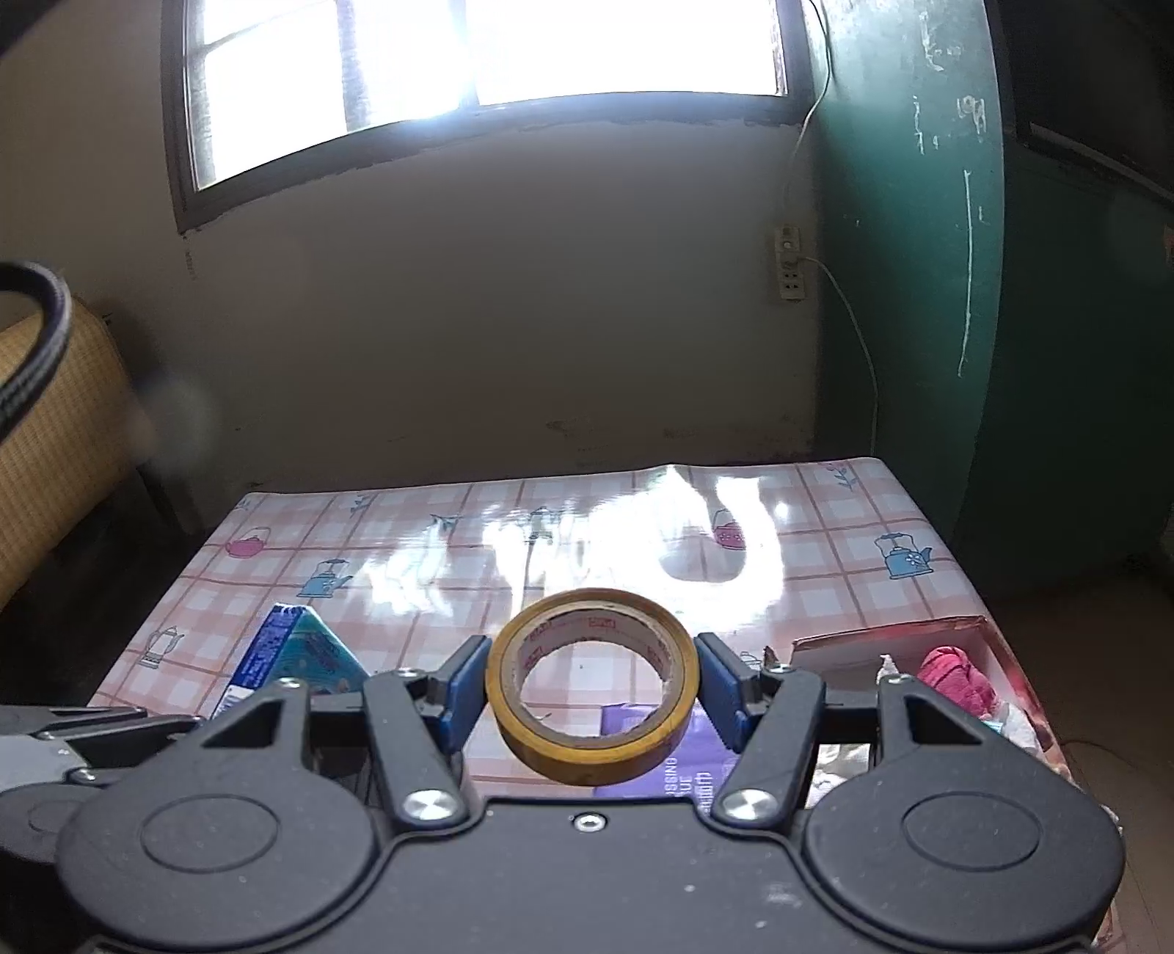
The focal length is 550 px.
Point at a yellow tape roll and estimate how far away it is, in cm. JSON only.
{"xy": [617, 617], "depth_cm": 14.7}
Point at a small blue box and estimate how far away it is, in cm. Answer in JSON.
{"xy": [295, 643], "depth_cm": 16.1}
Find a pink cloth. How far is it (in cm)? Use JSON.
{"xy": [947, 671], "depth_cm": 30.6}
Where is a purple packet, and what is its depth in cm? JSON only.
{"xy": [698, 763], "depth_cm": 26.1}
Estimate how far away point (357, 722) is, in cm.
8.5
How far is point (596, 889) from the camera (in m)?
0.044
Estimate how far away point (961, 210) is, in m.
0.543
